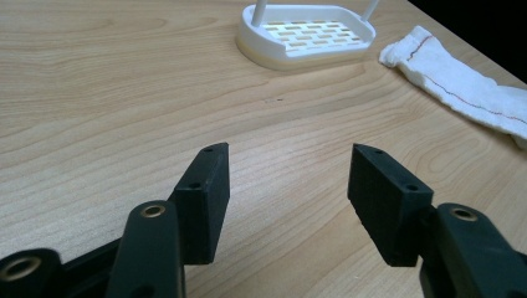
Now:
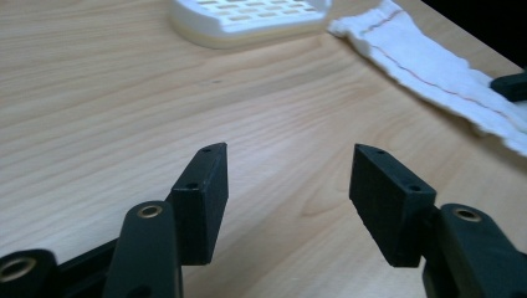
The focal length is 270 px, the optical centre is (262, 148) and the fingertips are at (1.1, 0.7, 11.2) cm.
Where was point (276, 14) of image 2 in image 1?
[327, 42]
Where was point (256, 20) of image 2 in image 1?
[311, 47]
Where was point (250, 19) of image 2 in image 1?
[305, 45]
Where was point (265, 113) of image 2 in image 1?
[321, 130]
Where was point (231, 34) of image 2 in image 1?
[290, 58]
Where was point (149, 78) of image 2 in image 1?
[225, 93]
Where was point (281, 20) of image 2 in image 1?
[332, 48]
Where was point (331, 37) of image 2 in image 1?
[374, 65]
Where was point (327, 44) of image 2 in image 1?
[370, 71]
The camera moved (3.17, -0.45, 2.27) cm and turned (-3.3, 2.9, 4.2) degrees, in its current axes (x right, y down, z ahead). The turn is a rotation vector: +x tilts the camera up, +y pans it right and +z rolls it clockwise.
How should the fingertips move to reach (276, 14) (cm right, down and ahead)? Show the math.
Same point in image 1: (327, 42)
Lens distortion: small
Corrected for the turn = (327, 42) rotated by (3.3, -2.9, -4.2) degrees = (306, 21)
Parallax in x = 306 - 276 = 30 px
Pixels from centre = 306 - 262 = 44 px
Depth = (focal length * move right - pixels from centre * move ahead) / parallax = (270 * 3.17 - 44 * 2.27) / 30 = (855.9 - 99.88) / 30 = 756.02 / 30 = 25.2 cm
Right of the camera = (x - centre x) * depth / focal length = (276 - 262) * 25.2 / 270 = 1.3 cm
Down from the camera = (y - centre y) * depth / focal length = (14 - 148) * 25.2 / 270 = -12.5 cm
From the fingertips = (right, down, depth) - fingertips = (1.3, -12.5, 25.2) - (1.1, 0.7, 11.2) = (0.2, -13.2, 14.0) cm
Between the fingers? no
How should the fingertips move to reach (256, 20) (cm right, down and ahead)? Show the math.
Same point in image 1: (311, 47)
Lens distortion: small
Corrected for the turn = (311, 47) rotated by (3.3, -2.9, -4.2) degrees = (290, 27)
Parallax in x = 290 - 256 = 34 px
Pixels from centre = 290 - 262 = 28 px
Depth = (focal length * move right - pixels from centre * move ahead) / parallax = (270 * 3.17 - 28 * 2.27) / 34 = (855.9 - 63.56) / 34 = 792.34 / 34 = 23.3 cm
Right of the camera = (x - centre x) * depth / focal length = (256 - 262) * 23.3 / 270 = -0.5 cm
Down from the camera = (y - centre y) * depth / focal length = (20 - 148) * 23.3 / 270 = -11.0 cm
From the fingertips = (right, down, depth) - fingertips = (-0.5, -11.0, 23.3) - (1.1, 0.7, 11.2) = (-1.6, -11.7, 12.1) cm
Between the fingers? no
